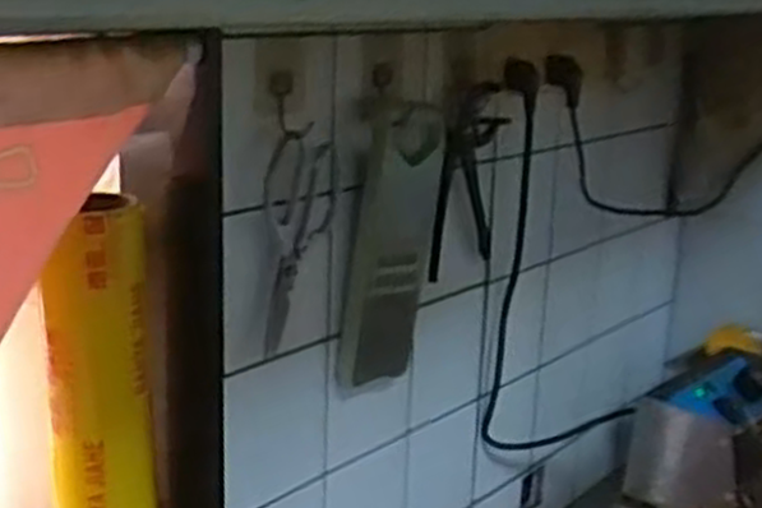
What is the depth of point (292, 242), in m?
0.945
